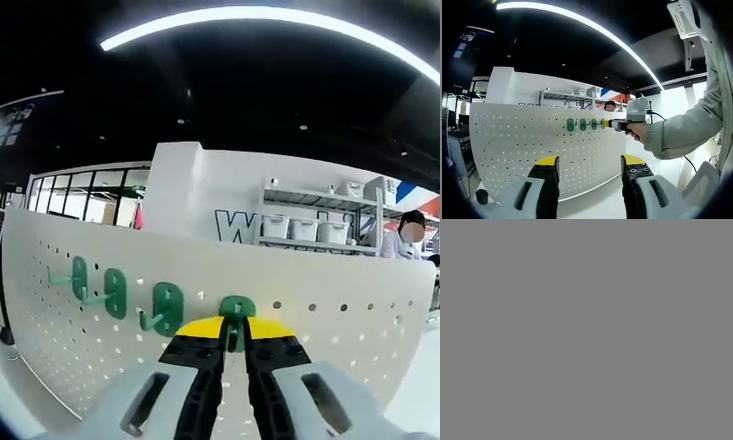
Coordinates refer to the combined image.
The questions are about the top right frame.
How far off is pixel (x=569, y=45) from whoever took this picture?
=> Pixel (x=569, y=45) has a depth from the camera of 196 centimeters.
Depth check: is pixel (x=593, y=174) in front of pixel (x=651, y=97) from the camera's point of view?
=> Yes
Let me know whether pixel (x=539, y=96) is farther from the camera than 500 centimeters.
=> No
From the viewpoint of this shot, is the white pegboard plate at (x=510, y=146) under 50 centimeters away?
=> Yes
